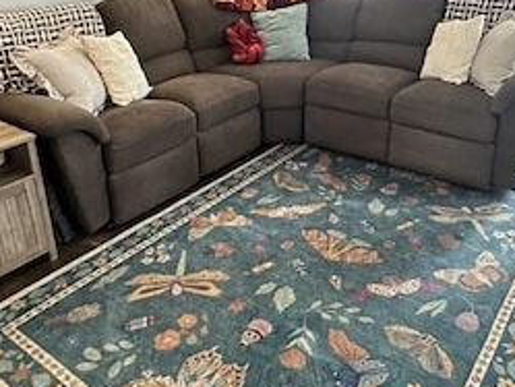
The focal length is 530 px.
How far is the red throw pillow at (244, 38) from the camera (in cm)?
364.1
